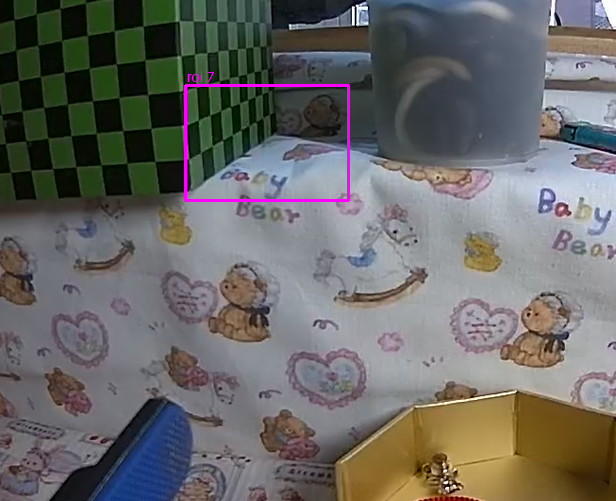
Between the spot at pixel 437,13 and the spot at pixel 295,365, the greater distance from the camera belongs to the spot at pixel 295,365.
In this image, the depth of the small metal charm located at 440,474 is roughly 24.2 centimetres.
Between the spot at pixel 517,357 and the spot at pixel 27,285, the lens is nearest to the spot at pixel 517,357.
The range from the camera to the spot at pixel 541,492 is 22.6 centimetres.
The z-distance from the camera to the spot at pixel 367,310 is 24.8 centimetres.
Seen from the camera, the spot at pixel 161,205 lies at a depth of 24.9 centimetres.
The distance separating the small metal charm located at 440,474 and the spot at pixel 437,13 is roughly 19.9 centimetres.
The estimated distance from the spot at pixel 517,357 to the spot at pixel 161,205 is 17.0 centimetres.
